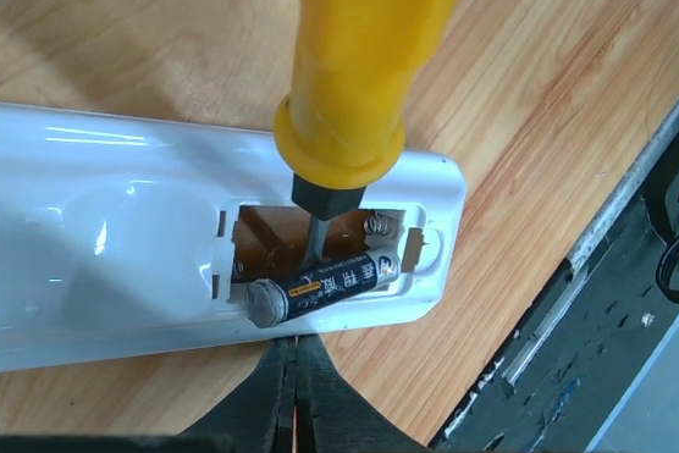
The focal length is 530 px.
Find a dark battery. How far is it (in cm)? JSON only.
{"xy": [302, 293], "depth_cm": 11.5}
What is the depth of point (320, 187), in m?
0.084
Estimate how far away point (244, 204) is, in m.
0.116
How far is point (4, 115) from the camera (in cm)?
9.1
